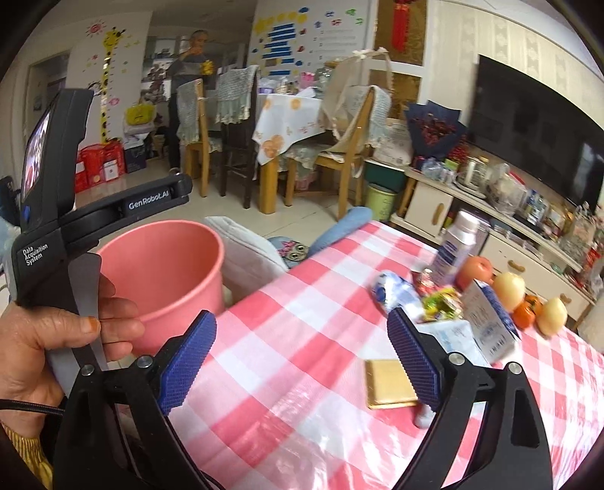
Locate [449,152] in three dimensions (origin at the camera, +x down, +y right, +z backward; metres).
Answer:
(-0.626, 0.939, -1.195)

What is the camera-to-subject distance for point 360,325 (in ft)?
0.934

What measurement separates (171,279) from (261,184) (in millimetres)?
1161

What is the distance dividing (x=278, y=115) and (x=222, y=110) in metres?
0.396

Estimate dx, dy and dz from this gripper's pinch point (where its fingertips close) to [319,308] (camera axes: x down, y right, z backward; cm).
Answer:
(4.2, 1.9, -17.3)

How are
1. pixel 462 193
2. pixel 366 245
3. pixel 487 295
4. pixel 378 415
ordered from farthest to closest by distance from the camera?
pixel 462 193, pixel 366 245, pixel 487 295, pixel 378 415

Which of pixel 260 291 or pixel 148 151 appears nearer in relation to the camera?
pixel 260 291

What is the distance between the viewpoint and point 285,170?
155.6 cm

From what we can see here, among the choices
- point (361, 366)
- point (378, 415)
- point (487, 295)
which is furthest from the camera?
point (487, 295)

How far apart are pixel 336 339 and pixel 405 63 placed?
1863mm

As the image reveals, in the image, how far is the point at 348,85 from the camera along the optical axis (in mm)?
939

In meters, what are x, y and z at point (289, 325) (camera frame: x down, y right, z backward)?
(0.092, -0.017, -0.272)

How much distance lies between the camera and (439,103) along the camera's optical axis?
1.178 metres

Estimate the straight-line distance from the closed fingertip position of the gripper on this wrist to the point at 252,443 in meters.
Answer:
0.144

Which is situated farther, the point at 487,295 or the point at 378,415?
the point at 487,295

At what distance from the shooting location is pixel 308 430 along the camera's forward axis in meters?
0.166

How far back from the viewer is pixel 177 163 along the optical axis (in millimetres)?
2018

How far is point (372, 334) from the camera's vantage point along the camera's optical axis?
27.2 cm

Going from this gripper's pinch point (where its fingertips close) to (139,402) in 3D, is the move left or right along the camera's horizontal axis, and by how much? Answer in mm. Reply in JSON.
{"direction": "left", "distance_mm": 51}

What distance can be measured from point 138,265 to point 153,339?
0.175 m

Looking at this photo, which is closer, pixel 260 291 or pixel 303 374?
pixel 303 374

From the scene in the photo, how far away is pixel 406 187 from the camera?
1.357m

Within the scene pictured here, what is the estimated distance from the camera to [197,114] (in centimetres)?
127.3

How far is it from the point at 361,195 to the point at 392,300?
152.0 cm

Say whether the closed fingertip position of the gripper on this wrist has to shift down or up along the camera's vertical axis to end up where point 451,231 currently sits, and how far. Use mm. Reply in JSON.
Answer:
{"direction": "up", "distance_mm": 66}

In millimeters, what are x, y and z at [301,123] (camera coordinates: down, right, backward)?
(-743, -11, -1232)

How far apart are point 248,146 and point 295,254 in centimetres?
90.5
